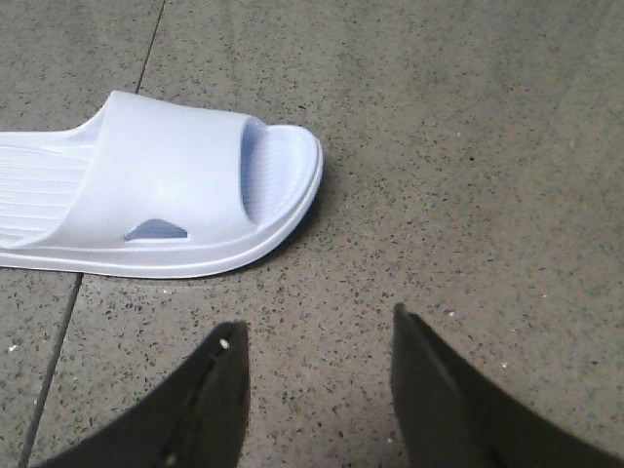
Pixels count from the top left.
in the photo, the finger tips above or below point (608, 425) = above
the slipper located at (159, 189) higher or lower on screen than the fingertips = higher
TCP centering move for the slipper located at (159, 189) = 80 mm left and 0 mm up
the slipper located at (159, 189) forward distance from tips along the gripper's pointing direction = 138 mm
